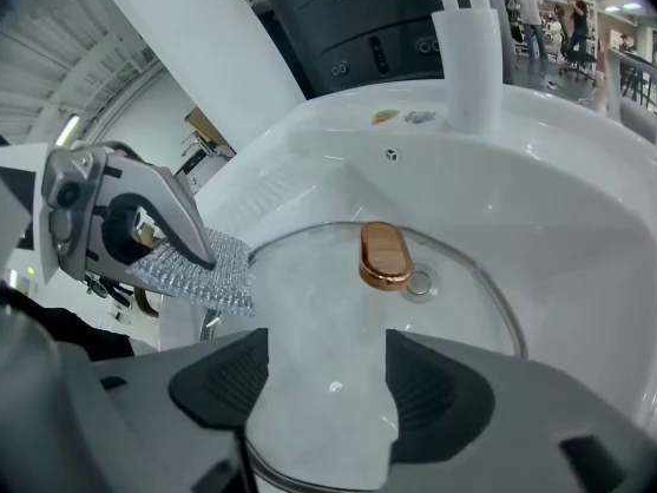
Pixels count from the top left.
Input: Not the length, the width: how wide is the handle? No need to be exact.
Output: 0.04 m
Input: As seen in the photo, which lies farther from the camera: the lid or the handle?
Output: the lid
